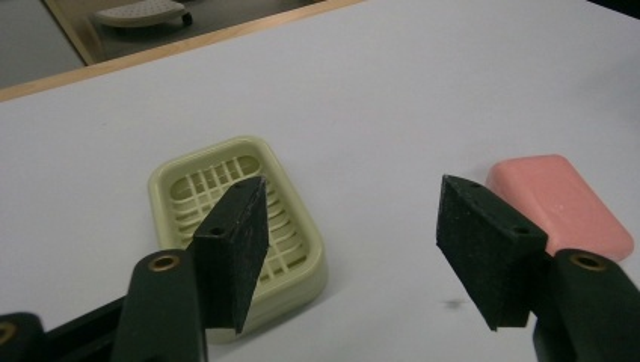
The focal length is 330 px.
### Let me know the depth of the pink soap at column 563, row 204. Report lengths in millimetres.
198 millimetres

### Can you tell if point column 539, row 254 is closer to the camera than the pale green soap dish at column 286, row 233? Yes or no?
yes

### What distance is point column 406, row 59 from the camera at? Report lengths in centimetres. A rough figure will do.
36 centimetres

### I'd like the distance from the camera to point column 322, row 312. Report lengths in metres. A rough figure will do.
0.19 metres

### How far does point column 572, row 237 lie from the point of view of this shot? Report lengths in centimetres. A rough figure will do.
18 centimetres

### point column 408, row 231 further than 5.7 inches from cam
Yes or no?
yes

